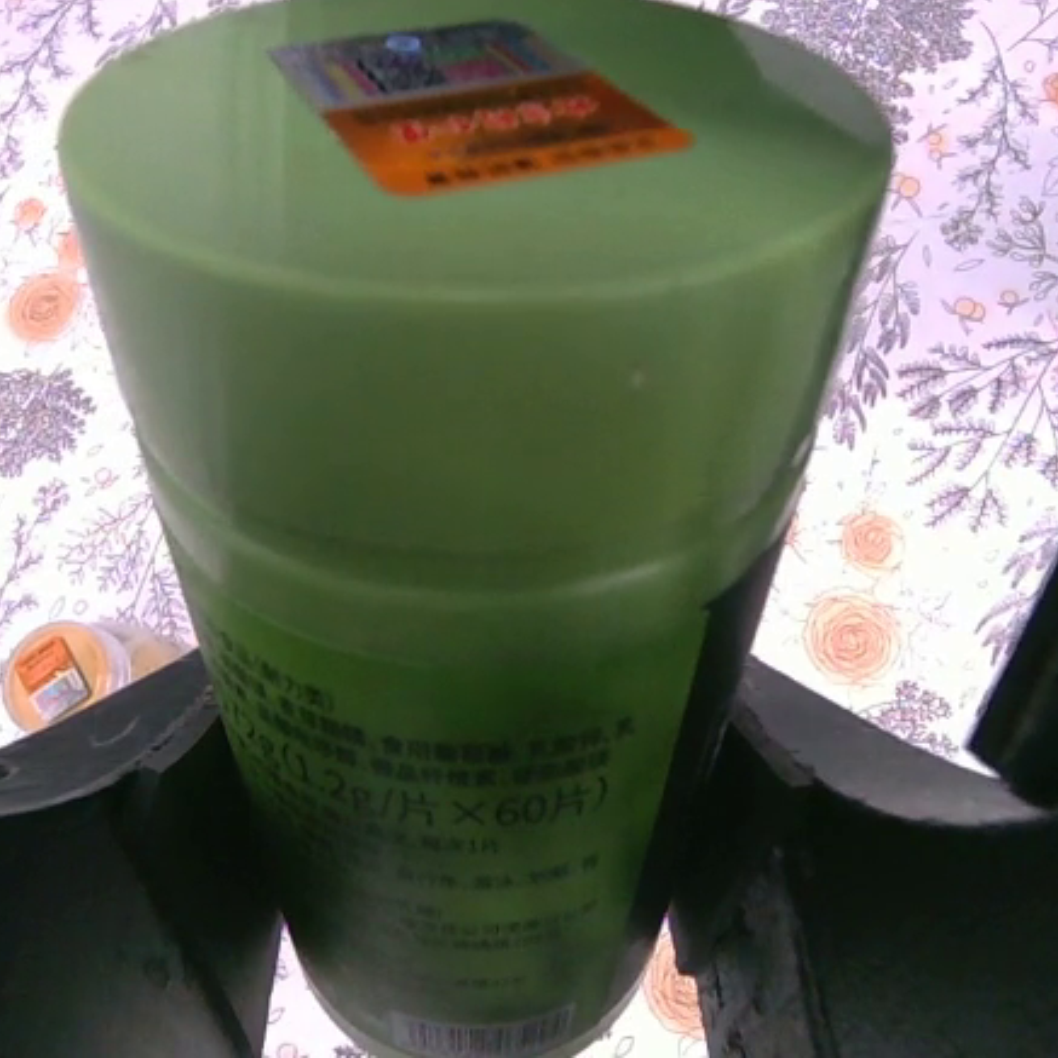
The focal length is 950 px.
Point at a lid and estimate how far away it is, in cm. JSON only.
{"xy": [594, 313], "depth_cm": 4.2}
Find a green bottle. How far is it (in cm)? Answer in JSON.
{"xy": [475, 269], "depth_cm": 4.2}
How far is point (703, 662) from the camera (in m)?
0.071
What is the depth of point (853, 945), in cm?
6.2
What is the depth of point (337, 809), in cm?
7.3
